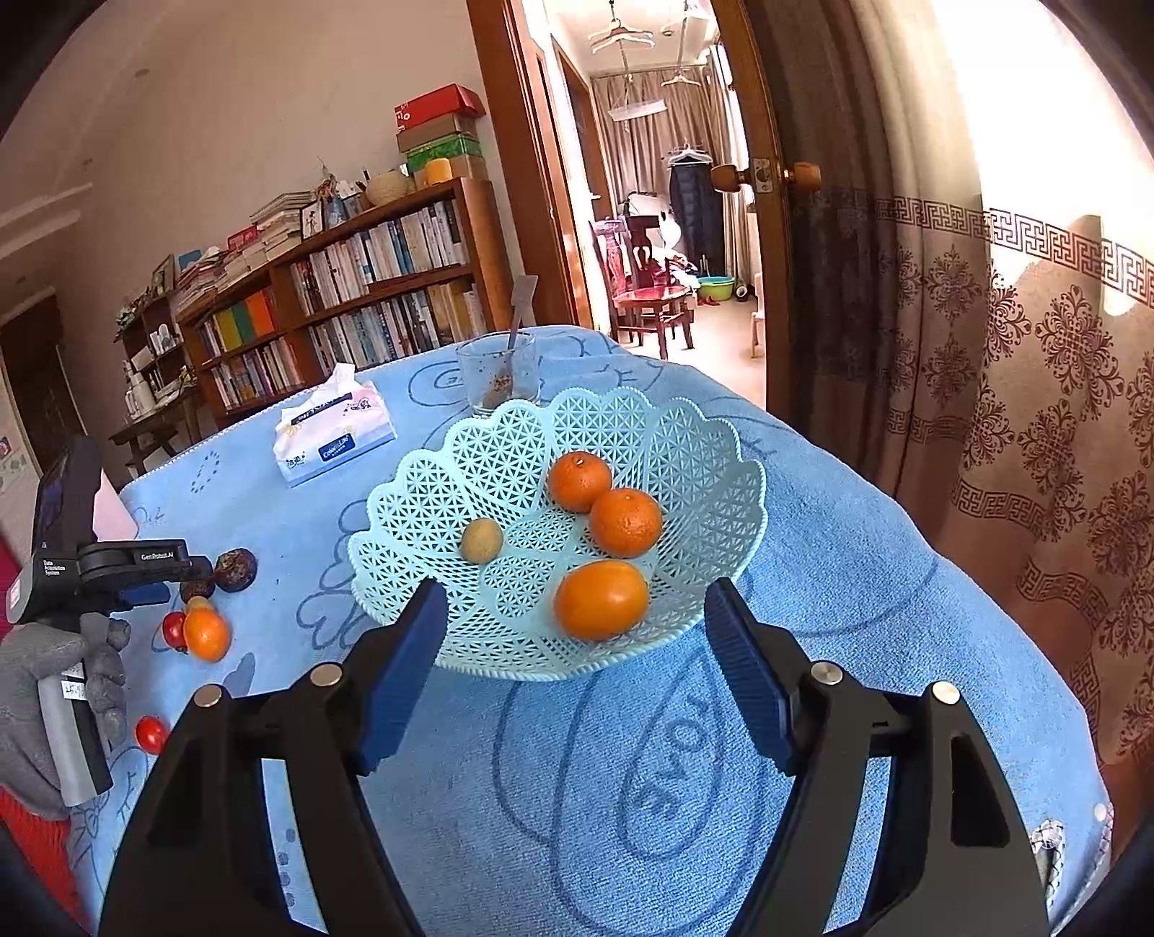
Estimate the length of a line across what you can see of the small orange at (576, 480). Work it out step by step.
Actual size ≈ 3.8 cm
Edge pixels: (556, 503), (599, 457)
Size in the image = √((599 - 556)² + (503 - 457)²) = 63 px
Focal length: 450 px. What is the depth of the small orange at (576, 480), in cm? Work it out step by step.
Depth = focal length · actual size / size in the image = 450 · 3.8 / 63 = 27.1 cm
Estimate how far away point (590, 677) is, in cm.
18.7
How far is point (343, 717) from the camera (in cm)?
6.5
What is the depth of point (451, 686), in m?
0.192
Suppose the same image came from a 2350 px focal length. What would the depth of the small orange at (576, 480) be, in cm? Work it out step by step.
Depth = focal length · actual size / size in the image = 2350 · 3.8 / 63 = 141.7 cm
